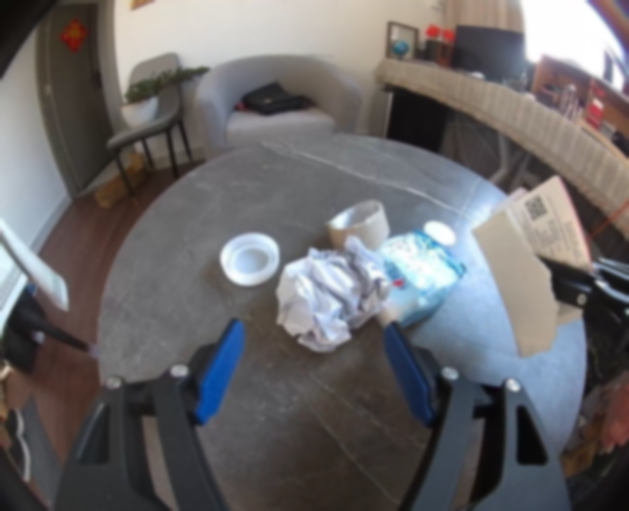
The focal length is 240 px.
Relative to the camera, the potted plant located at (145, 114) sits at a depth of 0.857 metres.
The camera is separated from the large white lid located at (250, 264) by 0.160 metres.
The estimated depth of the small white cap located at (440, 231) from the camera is 0.181 metres.
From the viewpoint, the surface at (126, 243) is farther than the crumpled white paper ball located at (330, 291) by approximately 0.059 metres.
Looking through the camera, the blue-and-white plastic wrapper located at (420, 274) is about 0.137 metres away.
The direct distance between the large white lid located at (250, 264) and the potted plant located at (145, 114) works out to 1.322 metres.
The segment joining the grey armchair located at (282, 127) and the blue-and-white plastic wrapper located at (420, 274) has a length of 0.940 metres.
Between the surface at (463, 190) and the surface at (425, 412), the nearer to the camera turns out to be the surface at (425, 412).
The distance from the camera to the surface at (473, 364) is 0.115 metres.
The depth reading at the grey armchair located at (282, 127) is 0.876 metres.
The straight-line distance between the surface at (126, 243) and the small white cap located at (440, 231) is 0.281 metres.
